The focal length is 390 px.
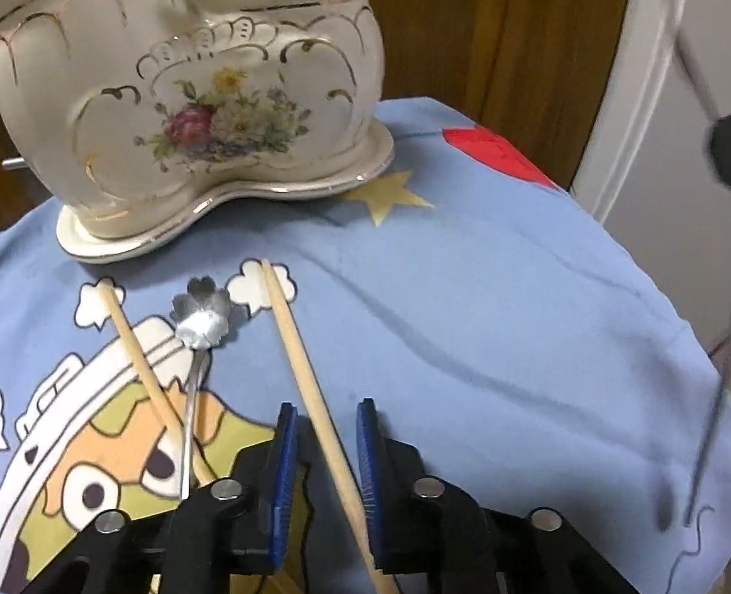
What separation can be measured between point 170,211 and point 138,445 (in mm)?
102

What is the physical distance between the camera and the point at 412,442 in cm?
12.3

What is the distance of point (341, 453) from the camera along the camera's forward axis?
119mm

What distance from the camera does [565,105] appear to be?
13.46 inches

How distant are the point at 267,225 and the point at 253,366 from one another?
7.7 cm

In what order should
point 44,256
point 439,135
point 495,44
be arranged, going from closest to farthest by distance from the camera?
point 44,256
point 439,135
point 495,44

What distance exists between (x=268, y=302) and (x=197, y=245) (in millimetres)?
54

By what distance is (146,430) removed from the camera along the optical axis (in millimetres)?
119

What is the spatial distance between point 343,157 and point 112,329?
0.132m

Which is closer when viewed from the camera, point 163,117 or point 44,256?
point 163,117

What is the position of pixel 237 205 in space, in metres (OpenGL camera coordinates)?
(-0.066, 0.049, -0.192)

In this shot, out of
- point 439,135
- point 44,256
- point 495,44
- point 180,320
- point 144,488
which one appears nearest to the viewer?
point 144,488

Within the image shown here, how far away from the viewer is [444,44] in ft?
1.080

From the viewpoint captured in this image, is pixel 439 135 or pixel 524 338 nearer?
pixel 524 338

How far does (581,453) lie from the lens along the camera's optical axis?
0.391 feet

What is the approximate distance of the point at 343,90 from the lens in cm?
13.9

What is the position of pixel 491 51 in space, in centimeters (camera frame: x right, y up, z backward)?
(13.2, 24.9, -32.3)

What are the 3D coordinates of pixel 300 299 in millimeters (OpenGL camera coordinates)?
(-27, -1, -160)

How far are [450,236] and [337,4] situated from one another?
118 mm

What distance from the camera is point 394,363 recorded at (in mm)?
142

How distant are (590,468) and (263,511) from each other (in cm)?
11.6

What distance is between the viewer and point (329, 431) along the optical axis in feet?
0.406

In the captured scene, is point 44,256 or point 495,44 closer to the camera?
point 44,256
